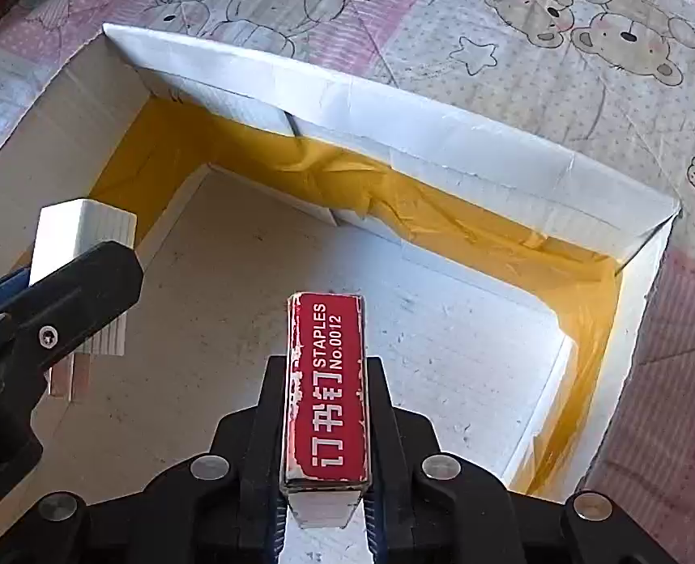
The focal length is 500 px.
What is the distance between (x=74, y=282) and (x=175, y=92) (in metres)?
0.123

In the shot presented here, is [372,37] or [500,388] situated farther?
[372,37]

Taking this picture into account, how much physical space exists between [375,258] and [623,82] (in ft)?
0.622

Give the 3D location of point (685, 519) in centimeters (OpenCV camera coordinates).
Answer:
(16.1, 11.6, 17.7)

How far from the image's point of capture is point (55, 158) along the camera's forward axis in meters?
0.182

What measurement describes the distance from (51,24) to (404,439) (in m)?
0.484

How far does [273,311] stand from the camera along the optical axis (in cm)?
24.6

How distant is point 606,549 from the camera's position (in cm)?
5.8

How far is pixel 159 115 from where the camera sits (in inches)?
8.82

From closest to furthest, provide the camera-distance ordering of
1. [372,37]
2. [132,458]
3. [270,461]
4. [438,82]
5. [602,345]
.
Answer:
[270,461] < [602,345] < [132,458] < [438,82] < [372,37]

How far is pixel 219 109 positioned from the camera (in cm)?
19.0

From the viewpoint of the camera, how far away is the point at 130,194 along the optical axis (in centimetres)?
23.2

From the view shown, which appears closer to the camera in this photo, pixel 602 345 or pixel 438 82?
pixel 602 345

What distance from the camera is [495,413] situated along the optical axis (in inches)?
8.36

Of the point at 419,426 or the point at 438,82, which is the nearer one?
the point at 419,426

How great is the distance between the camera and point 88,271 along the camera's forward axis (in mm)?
113

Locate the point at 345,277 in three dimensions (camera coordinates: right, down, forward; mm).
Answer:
(-1, -2, 245)

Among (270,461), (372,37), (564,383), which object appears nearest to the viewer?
(270,461)

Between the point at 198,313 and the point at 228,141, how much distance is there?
92mm

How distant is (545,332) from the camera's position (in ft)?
0.720

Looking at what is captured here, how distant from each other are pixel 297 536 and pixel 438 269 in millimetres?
142

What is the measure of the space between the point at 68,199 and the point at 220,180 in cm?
9.6

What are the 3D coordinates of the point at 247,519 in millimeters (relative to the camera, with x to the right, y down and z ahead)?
(-15, 37, 70)
